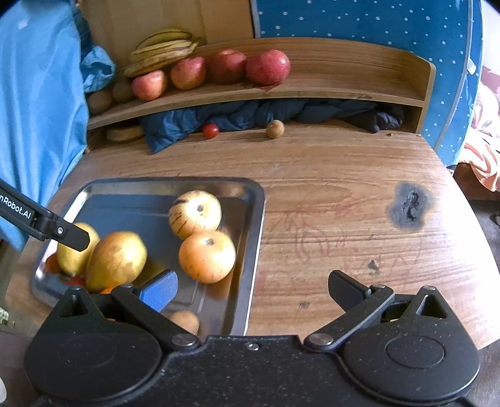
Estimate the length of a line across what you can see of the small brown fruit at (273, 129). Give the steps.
Physical span: about 3.1 cm
Endpoints: (265, 134), (284, 125)
Span in the image = sqrt((284 - 265)^2 + (134 - 125)^2) = 21 px
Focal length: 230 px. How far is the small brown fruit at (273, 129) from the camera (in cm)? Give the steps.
Depth = focal length * physical span / span in the image = 230 * 3.1 / 21 = 34.0 cm
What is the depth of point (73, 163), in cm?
36.9
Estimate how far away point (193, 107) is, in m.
0.35
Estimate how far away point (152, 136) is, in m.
0.36
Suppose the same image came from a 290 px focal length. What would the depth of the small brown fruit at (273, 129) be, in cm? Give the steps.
Depth = focal length * physical span / span in the image = 290 * 3.1 / 21 = 42.8 cm
